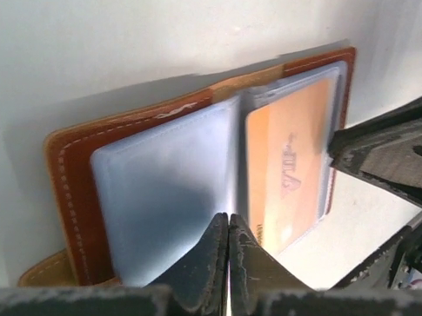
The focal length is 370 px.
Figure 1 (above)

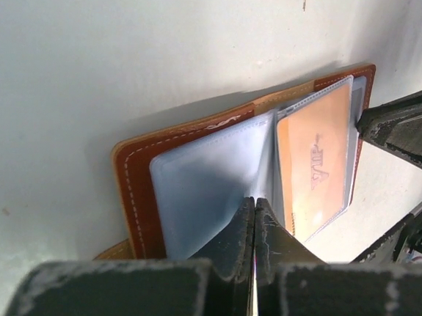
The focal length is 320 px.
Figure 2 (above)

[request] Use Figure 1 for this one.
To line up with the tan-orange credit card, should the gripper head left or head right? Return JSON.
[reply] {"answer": "right"}
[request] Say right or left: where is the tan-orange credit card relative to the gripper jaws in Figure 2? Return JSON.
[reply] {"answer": "right"}
